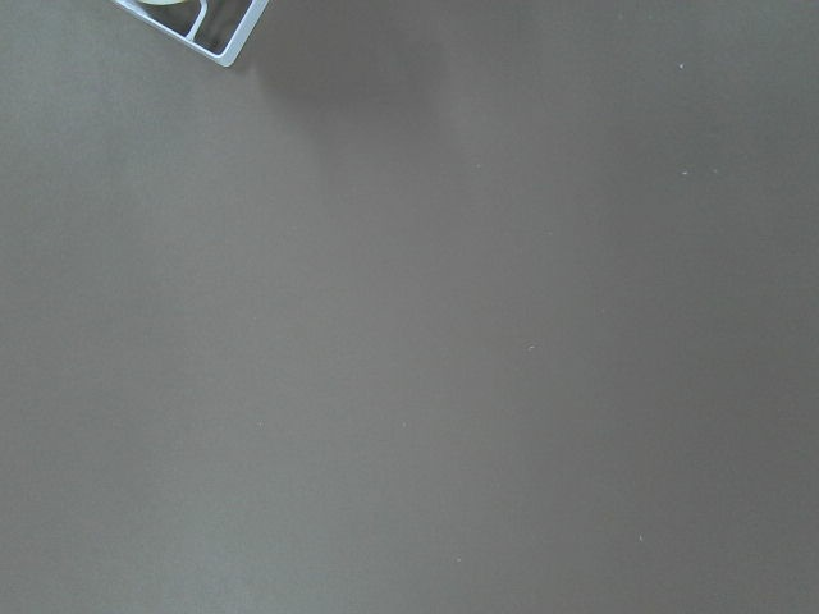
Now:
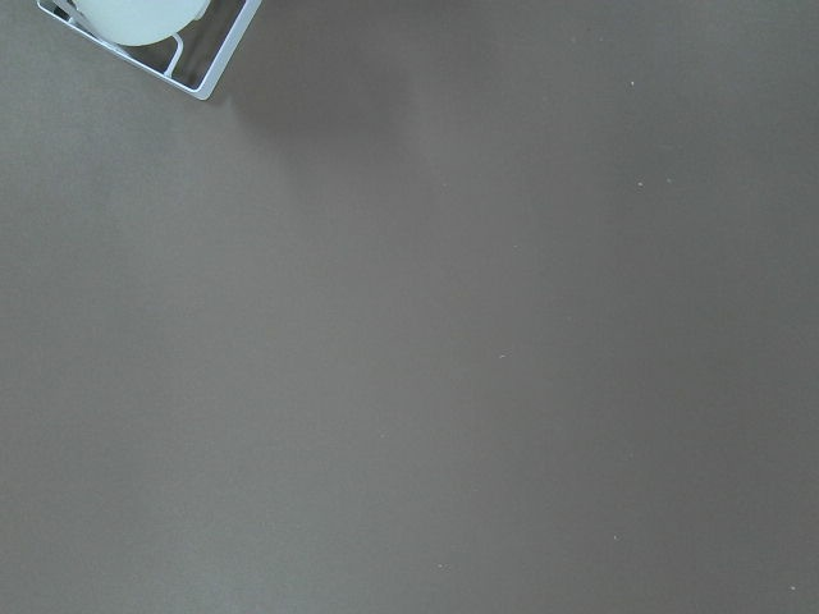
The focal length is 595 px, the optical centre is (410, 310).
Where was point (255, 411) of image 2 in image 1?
[272, 394]
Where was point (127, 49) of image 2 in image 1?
[147, 8]
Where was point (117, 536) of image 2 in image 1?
[125, 517]
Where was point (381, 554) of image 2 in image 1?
[398, 545]
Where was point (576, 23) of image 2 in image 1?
[623, 0]
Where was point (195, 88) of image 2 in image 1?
[218, 54]
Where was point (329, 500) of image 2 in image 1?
[346, 489]
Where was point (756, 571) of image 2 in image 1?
[782, 576]
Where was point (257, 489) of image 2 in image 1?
[272, 474]
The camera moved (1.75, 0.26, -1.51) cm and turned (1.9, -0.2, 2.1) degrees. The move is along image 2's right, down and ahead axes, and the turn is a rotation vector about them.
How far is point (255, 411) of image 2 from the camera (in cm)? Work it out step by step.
Match in image 1: (272, 394)
Lens distortion: small
With the camera's turn undone = (272, 394) rotated by (-1.9, 0.2, -2.1) degrees = (277, 419)
Disparity in x = 277 − 255 = 22 px
Pixels from centre = 277 − 410 = -133 px
Depth = (focal length × move right − pixels from centre × move ahead) / disparity = (595 × 1.75 − (-133) × (-1.51)) / 22 = (1041.25 − 200.83) / 22 = 840.42 / 22 = 38.2 cm
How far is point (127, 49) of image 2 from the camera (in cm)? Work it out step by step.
Match in image 1: (147, 8)
Lens distortion: small
With the camera's turn undone = (147, 8) rotated by (-1.9, 0.2, -2.1) degrees = (143, 42)
Disparity in x = 143 − 127 = 16 px
Pixels from centre = 143 − 410 = -267 px
Depth = (focal length × move right − pixels from centre × move ahead) / disparity = (595 × 1.75 − (-267) × (-1.51)) / 16 = (1041.25 − 403.17) / 16 = 638.08 / 16 = 39.9 cm
